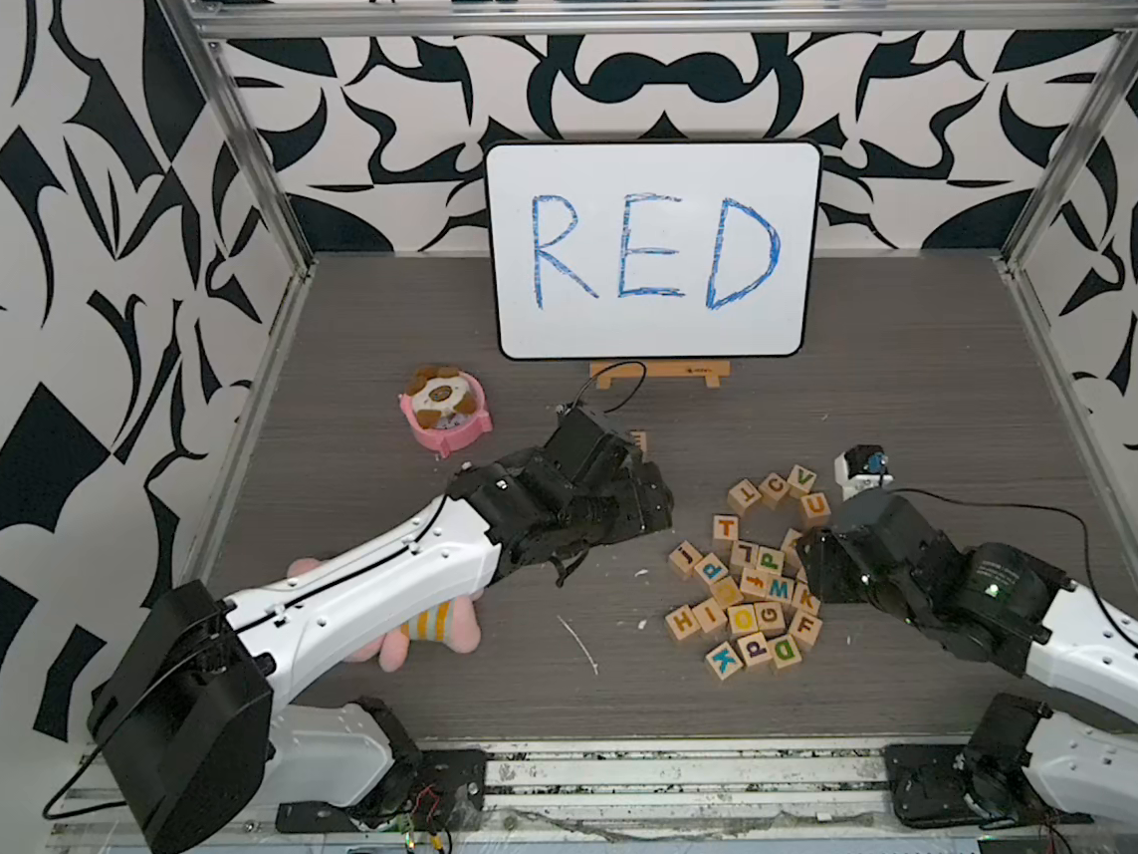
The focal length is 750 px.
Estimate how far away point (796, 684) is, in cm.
82.1
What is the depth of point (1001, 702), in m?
0.703
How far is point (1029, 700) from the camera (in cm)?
67.9
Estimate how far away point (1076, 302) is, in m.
1.122
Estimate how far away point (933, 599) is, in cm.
58.7
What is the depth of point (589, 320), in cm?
100.5
